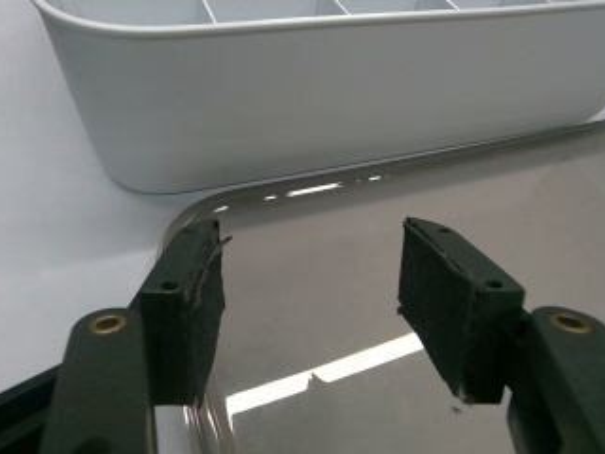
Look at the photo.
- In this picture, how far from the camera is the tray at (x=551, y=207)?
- The estimated depth of the tray at (x=551, y=207) from the camera is 20.9 cm.
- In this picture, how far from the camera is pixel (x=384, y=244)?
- The estimated depth of pixel (x=384, y=244) from the camera is 17.8 cm.
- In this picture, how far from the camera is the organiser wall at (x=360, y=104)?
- The estimated depth of the organiser wall at (x=360, y=104) from the camera is 17.1 cm.
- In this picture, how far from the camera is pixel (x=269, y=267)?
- The estimated depth of pixel (x=269, y=267) from the camera is 16.2 cm.
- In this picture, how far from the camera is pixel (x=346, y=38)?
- The estimated depth of pixel (x=346, y=38) from the camera is 14.1 cm.
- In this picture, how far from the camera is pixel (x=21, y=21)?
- The estimated depth of pixel (x=21, y=21) from the camera is 25.2 cm.
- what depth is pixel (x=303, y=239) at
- The scene depth at pixel (x=303, y=239) is 17.3 cm.
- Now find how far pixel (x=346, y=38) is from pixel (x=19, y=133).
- As the crow flies, pixel (x=19, y=133) to pixel (x=346, y=38) is 16.1 cm.
